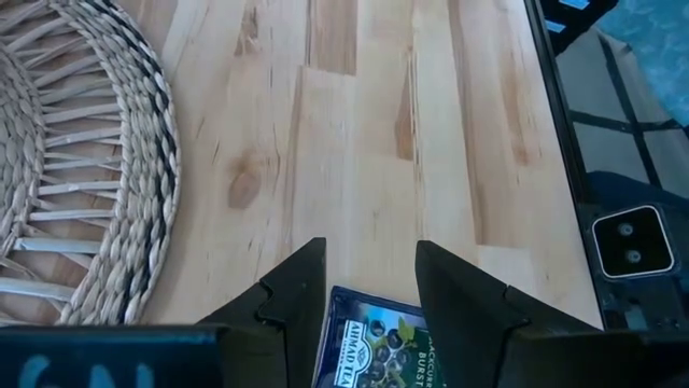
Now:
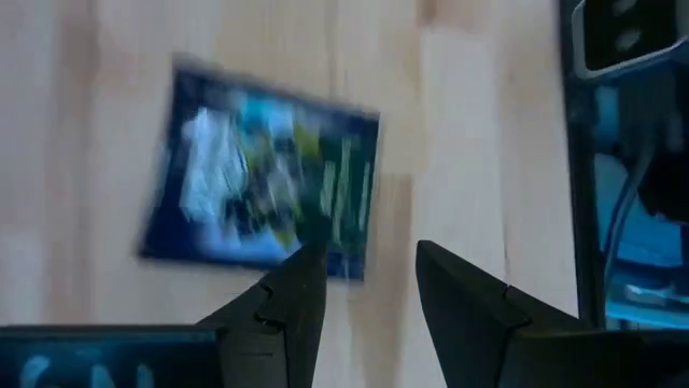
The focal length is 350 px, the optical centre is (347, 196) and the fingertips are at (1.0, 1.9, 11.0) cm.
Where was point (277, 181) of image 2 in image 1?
[389, 362]
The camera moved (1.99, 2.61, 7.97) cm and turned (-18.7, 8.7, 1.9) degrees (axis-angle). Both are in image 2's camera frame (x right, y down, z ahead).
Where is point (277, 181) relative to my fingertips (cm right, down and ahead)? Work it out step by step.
Same point in image 1: (389, 362)
Lens distortion: small
With the camera's turn undone = (389, 362) rotated by (18.7, -8.7, -1.9) degrees = (337, 236)
Parallax in x = 337 - 277 = 60 px
Pixels from centre = 337 - 347 = -10 px
Depth = (focal length × move right - pixels from centre × move ahead) / parallax = (350 × 1.99 - (-10) × 7.97) / 60 = (696.5 - (-79.7)) / 60 = 776.2 / 60 = 12.9 cm
Right of the camera = (x - centre x) × depth / focal length = (277 - 347) × 12.9 / 350 = -2.6 cm
Down from the camera = (y - centre y) × depth / focal length = (181 - 196) × 12.9 / 350 = -0.6 cm
Offset = (right, down, depth) - fingertips = (-2.6, -0.6, 12.9) - (1.0, 1.9, 11.0) = (-3.6, -2.5, 1.9) cm
Between the fingers? no
